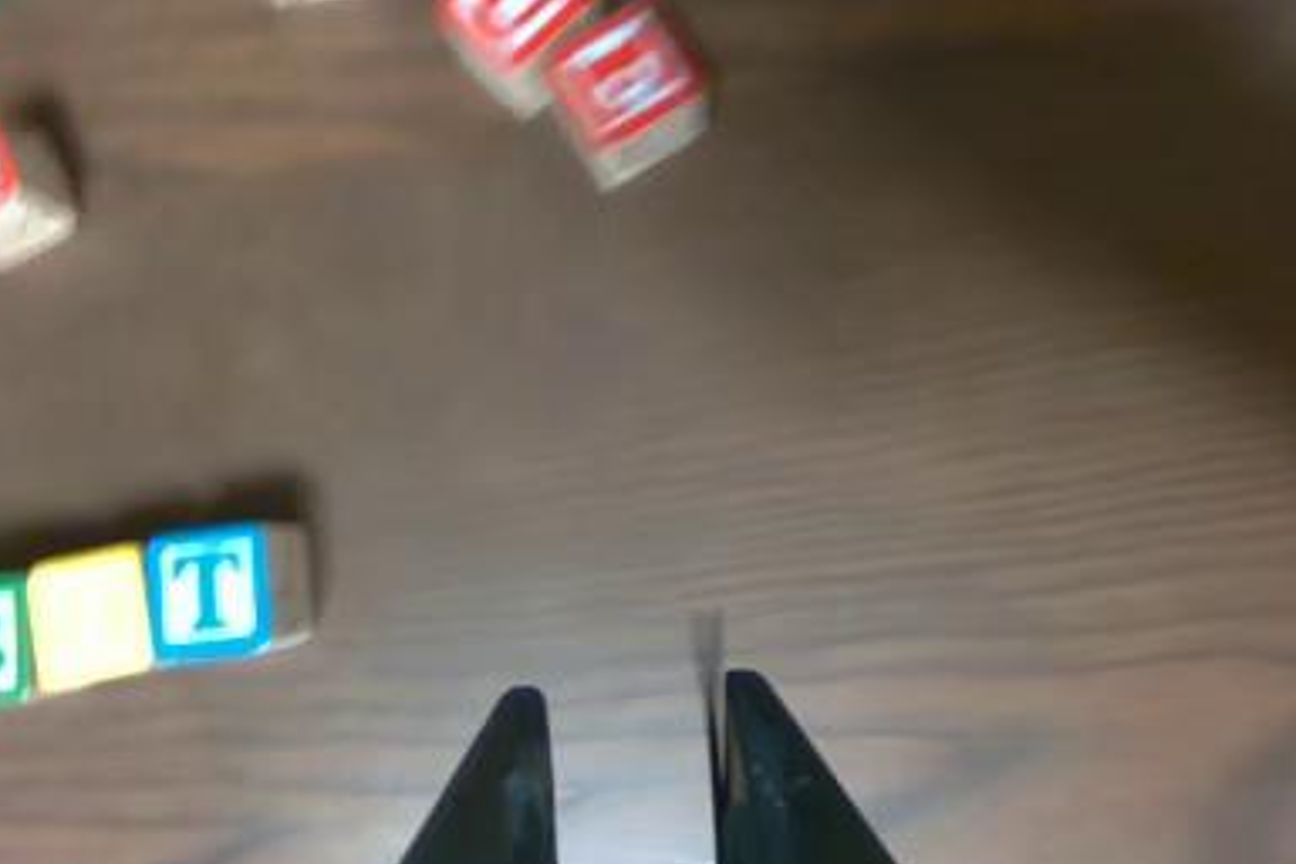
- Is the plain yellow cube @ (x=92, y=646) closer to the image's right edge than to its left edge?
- no
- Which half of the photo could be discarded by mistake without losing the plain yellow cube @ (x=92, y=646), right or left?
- right
